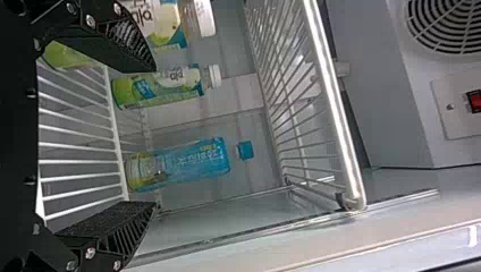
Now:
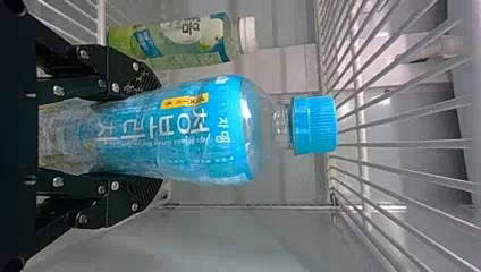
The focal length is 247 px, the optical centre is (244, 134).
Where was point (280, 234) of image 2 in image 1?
[258, 205]
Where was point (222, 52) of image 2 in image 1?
[200, 90]
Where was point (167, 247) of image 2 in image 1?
[186, 227]
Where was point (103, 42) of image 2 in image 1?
[110, 91]
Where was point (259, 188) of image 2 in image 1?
[232, 185]
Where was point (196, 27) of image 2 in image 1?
[181, 75]
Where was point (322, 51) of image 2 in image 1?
[262, 78]
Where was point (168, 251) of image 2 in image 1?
[189, 228]
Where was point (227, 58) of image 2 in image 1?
[202, 93]
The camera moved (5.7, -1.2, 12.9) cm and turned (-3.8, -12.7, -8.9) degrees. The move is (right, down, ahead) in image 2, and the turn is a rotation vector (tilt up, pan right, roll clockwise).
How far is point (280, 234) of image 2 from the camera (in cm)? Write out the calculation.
Same point in image 1: (258, 205)
Lens distortion: small
Without the rotation = (258, 205) rotated by (3.8, 12.7, 8.9) degrees = (303, 195)
Parallax in y = 195 - 234 = -39 px
Pixels from centre = 195 - 134 = 61 px
Depth = (focal length * move down - pixels from centre * move ahead) / parallax = (247 * (-1.2) - 61 * 12.9) / (-39) = (-296.4 - 786.9) / (-39) = -1083.3 / (-39) = 27.8 cm
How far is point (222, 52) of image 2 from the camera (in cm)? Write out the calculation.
Same point in image 1: (200, 90)
Lens distortion: small
Without the rotation = (200, 90) rotated by (3.8, 12.7, 8.9) degrees = (263, 71)
Parallax in x = 263 - 222 = 41 px
Pixels from centre = 263 - 244 = 19 px
Depth = (focal length * move right - pixels from centre * move ahead) / parallax = (247 * 5.7 - 19 * 12.9) / 41 = (1407.9 - 245.1) / 41 = 1162.8 / 41 = 28.4 cm
